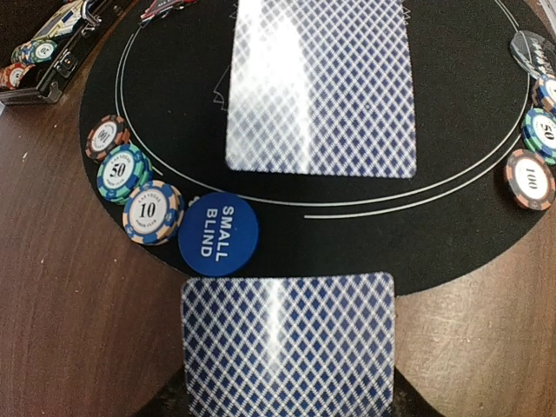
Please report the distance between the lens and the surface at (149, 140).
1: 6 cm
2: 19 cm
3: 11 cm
2
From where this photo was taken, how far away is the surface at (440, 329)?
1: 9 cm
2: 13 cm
2
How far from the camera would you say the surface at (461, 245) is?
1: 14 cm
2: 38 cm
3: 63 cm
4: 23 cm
1
